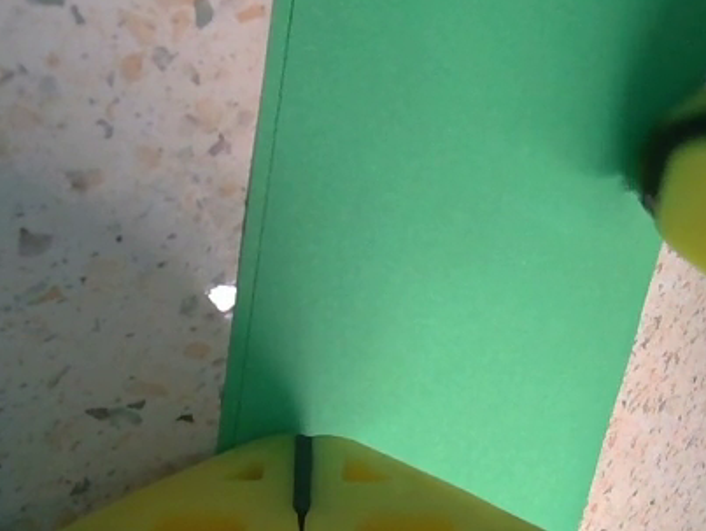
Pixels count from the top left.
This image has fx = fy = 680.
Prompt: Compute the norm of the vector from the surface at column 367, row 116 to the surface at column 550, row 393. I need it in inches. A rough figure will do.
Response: About 3 inches

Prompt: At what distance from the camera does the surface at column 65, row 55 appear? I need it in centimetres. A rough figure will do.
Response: About 6 centimetres

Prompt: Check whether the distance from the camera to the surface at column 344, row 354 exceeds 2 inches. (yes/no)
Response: Yes

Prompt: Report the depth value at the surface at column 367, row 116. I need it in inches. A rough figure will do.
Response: About 3 inches

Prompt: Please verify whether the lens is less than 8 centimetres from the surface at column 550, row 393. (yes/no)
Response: No

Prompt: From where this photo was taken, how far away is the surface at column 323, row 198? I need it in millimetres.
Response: About 82 millimetres

